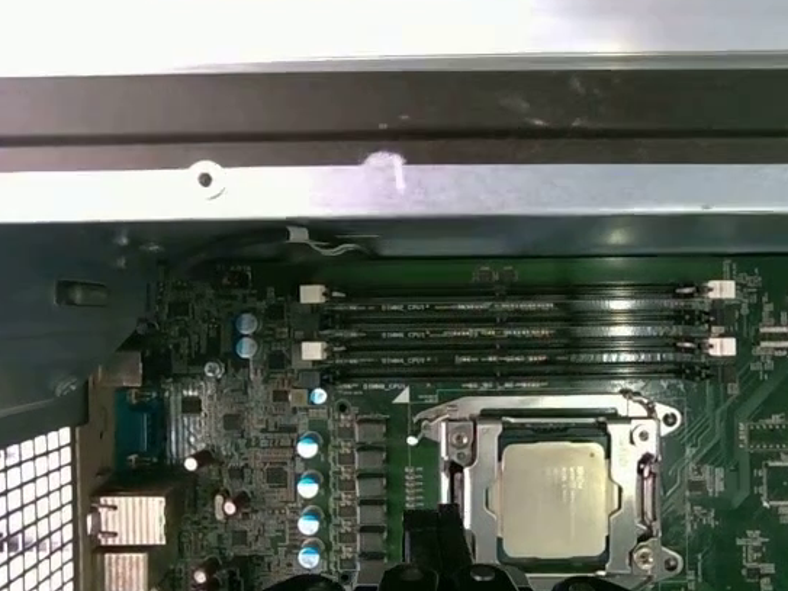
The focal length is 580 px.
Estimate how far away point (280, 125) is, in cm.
7.2
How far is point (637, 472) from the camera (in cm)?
21.6
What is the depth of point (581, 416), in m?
0.218
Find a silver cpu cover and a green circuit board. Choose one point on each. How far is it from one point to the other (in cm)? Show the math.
Silver cpu cover: at (552, 477), depth ≈ 21.3 cm
Green circuit board: at (768, 452), depth ≈ 22.2 cm
Gap in the image plane ≈ 8.7 cm
Depth gap = 22.2 - 21.3 = 0.9 cm
Distance = √(gap in the image plane² + depth gap²) = √(8.7² + 0.9²) = 8.7 cm
